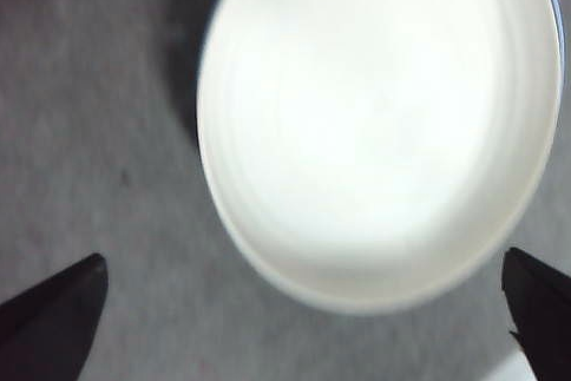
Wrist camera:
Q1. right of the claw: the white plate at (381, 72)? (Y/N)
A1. Y

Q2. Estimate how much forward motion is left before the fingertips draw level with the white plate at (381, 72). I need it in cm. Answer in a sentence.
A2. Moving straight along its axis, the tool tip reaches the level of the white plate at (381, 72) after 15.8 cm.

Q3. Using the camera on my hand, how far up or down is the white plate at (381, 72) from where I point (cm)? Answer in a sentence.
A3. The vertical component of the white plate at (381, 72)'s offset from the gripper axis, in the wrist image, is 0.8 cm up.

